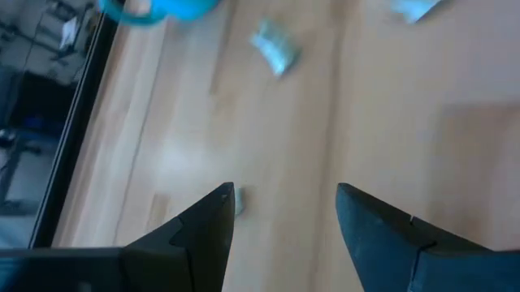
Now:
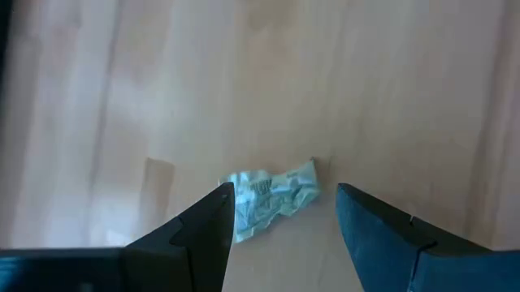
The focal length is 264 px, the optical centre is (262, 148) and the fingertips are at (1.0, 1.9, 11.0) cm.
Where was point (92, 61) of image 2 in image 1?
[131, 132]
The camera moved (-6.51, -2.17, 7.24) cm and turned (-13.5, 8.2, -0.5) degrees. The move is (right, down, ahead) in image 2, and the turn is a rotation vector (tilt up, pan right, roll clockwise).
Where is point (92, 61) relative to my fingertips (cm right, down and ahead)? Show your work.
Match in image 1: (131, 132)
Lens distortion: small
Without the rotation = (131, 132) rotated by (13.5, -8.2, 0.5) degrees = (73, 61)
Disparity in x = 73 - 92 = -19 px
Pixels from centre = 73 - 262 = -189 px
Depth = (focal length * move right - pixels from centre * move ahead) / disparity = (264 * (-6.51) - (-189) * 7.24) / (-19) = (-1718.64 - (-1368.36)) / (-19) = -350.28 / (-19) = 18.4 cm
Right of the camera ~ -12.0 cm
Down from the camera ~ -6.2 cm
From the fingertips = (right, down, depth) - fingertips = (-12.0, -6.2, 18.4) - (1.0, 1.9, 11.0) = (-13.0, -8.1, 7.4) cm
If I closed now, would that point be between the fingertips? no
